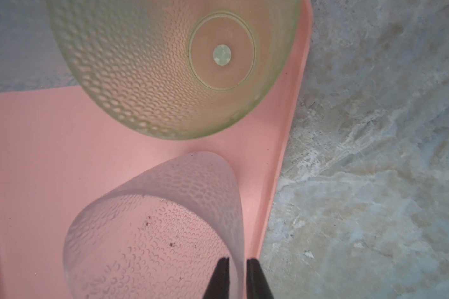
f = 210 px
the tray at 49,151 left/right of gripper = left
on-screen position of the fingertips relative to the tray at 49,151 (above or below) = below
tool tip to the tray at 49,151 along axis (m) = 0.110
